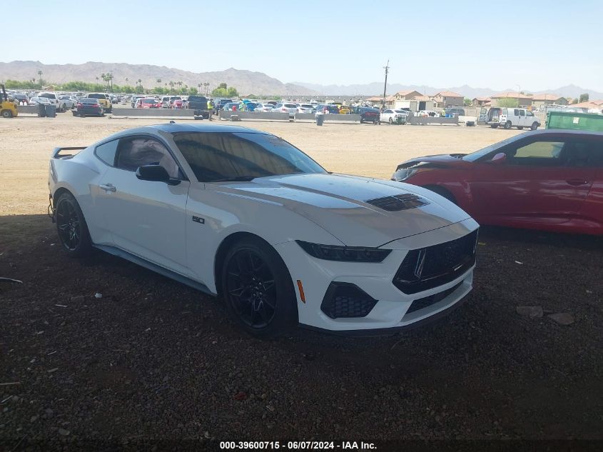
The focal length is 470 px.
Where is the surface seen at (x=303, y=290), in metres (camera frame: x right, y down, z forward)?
(0.01, 0.44, 3.18)

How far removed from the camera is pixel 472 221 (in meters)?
3.89

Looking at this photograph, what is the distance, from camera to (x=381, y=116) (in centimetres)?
4734

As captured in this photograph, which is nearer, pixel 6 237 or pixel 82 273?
pixel 82 273

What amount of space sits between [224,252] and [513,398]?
2.25 metres

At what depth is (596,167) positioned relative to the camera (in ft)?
19.5

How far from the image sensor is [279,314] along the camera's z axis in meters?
3.33

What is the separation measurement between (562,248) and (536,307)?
2302mm

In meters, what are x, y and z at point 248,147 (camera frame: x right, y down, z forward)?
(-0.52, -0.77, 4.62)

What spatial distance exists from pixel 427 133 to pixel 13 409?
33486 mm

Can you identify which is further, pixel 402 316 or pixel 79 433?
pixel 402 316

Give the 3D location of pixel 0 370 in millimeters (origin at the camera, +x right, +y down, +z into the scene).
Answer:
(-2020, 972, 3162)

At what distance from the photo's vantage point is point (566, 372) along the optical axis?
3.31 metres

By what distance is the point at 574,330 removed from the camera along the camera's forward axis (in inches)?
154

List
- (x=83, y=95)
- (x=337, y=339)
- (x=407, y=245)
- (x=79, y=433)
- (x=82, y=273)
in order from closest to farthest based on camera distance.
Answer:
(x=79, y=433), (x=407, y=245), (x=337, y=339), (x=82, y=273), (x=83, y=95)

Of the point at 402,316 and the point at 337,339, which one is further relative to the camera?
the point at 337,339

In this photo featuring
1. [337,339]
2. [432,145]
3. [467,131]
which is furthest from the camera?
[467,131]

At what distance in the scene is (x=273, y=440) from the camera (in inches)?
102

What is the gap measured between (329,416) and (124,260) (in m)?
3.53

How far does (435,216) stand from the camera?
3604 mm

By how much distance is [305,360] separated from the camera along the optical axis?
3385mm

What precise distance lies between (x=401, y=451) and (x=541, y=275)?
3.44 m

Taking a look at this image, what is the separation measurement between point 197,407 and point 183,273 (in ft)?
4.80
